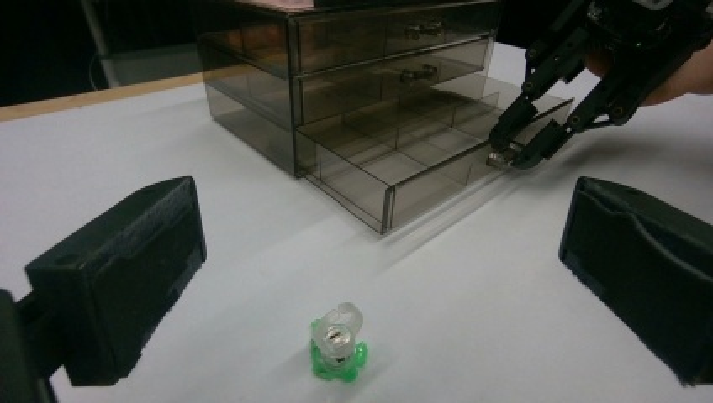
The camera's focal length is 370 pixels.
<question>Tell me the distance from the viewpoint to pixel (431, 338). (Unit: metres) Answer in JSON.</question>
<answer>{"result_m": 0.155}</answer>
<question>Who's closer to the camera, pixel (394, 151) or pixel (211, 385)? Answer in JSON.</question>
<answer>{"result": "pixel (211, 385)"}</answer>
<question>Please verify whether the lens is less than 0.2 metres from pixel (285, 345). Answer in JSON.</question>
<answer>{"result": true}</answer>
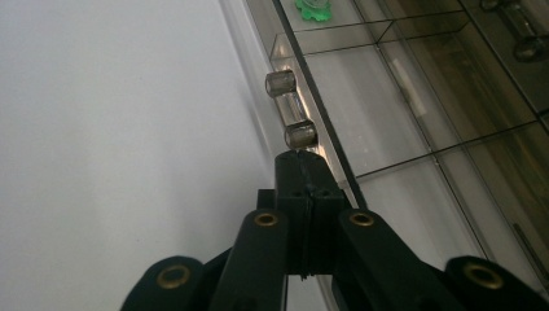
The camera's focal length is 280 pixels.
<question>Tell me the distance from the viewpoint to pixel (92, 23). (Unit: metres) Answer in JSON.</question>
<answer>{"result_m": 0.127}</answer>
<question>Who's closer to the camera, pixel (73, 167) or pixel (429, 80)? Answer in JSON.</question>
<answer>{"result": "pixel (73, 167)"}</answer>
<question>Please verify whether the lens is less than 0.1 metres from pixel (394, 201). Answer in JSON.</question>
<answer>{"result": false}</answer>
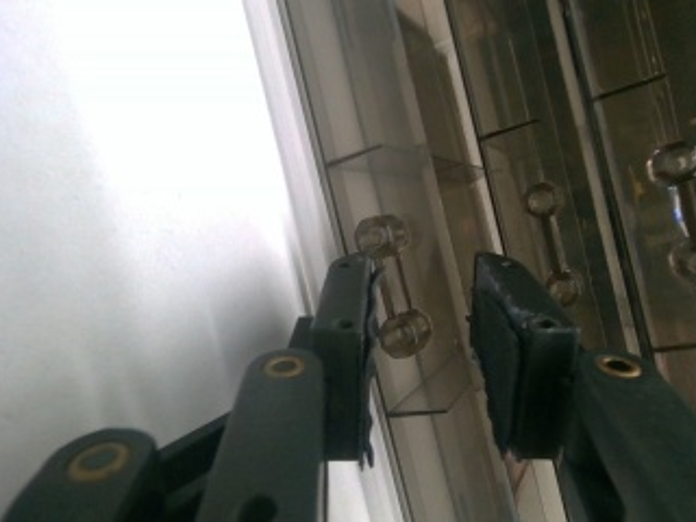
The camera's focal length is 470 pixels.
<question>Tell me the distance from the viewpoint to pixel (192, 120). (Unit: metres) Answer in JSON.</question>
<answer>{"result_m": 0.096}</answer>
<question>Who's closer to the camera, pixel (670, 38) or pixel (520, 362)? Answer in JSON.</question>
<answer>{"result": "pixel (520, 362)"}</answer>
<question>Please verify whether the lens is less than 0.2 metres from pixel (531, 46). Answer in JSON.</question>
<answer>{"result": true}</answer>
